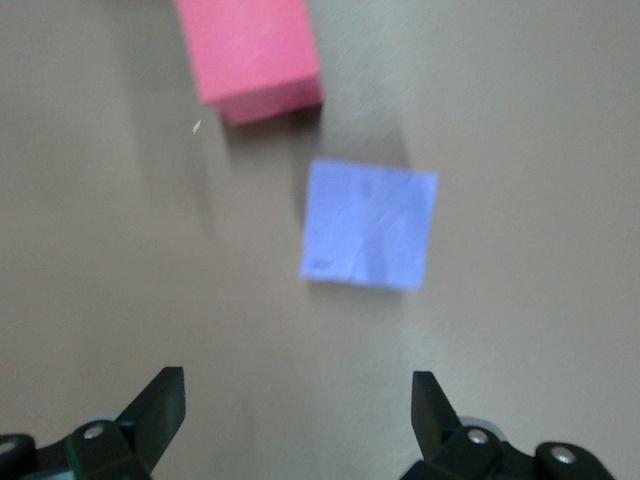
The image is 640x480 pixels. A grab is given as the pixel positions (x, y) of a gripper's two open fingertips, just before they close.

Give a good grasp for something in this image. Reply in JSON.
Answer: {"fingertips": [[290, 213], [436, 230]]}

